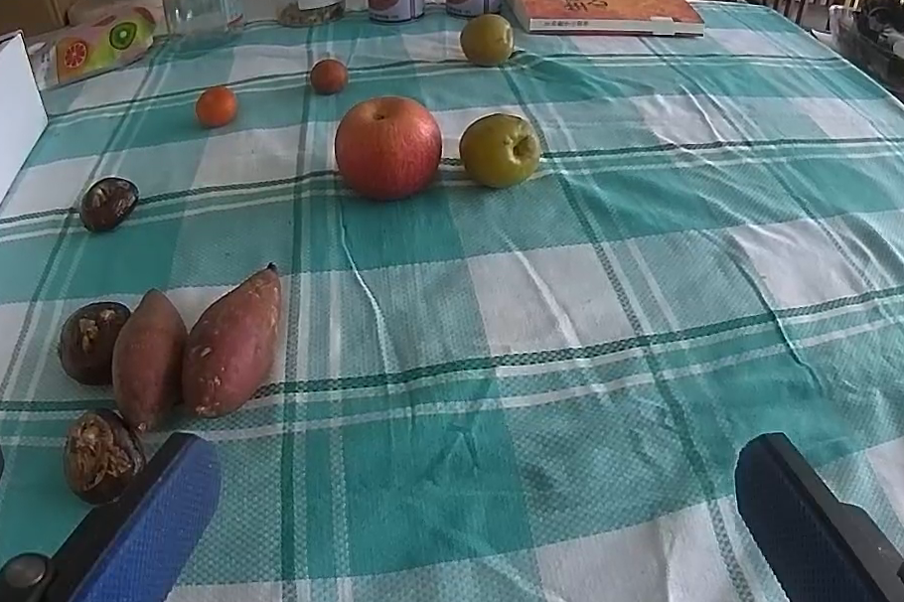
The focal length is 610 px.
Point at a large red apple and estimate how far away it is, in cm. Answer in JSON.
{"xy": [390, 140], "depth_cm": 34.5}
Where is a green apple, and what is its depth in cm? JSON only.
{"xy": [501, 149], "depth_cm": 36.4}
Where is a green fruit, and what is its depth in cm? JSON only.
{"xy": [490, 37], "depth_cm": 50.4}
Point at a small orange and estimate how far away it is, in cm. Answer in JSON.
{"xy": [214, 108], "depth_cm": 44.0}
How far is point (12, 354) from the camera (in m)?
0.272
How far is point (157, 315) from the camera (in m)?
0.262
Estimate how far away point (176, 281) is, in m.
0.319
